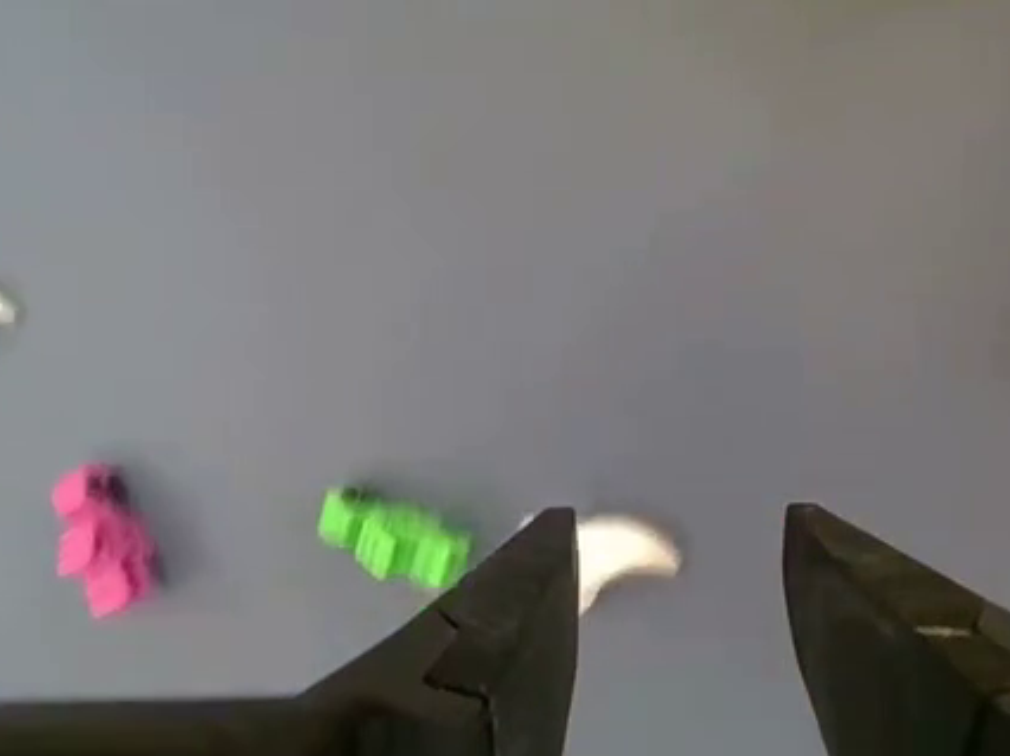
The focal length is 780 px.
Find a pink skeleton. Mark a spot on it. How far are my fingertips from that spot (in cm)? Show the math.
Where the fingertips would meet: pixel (681, 560), depth ≈ 10.9 cm
Pink skeleton: pixel (105, 555), depth ≈ 17.5 cm
Forward = object depth − fingertip depth = 17.5 − 10.9 = 6.6 cm
Right of the fingertips ≈ -12.5 cm
Down from the fingertips ≈ 1.1 cm
Straight-line distance = √(forward² + right² + down²) = √(6.6² + (-12.5)² + 1.1²) = 14.2 cm
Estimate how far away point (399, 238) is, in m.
0.172
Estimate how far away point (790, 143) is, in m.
0.158
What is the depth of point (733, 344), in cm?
16.4
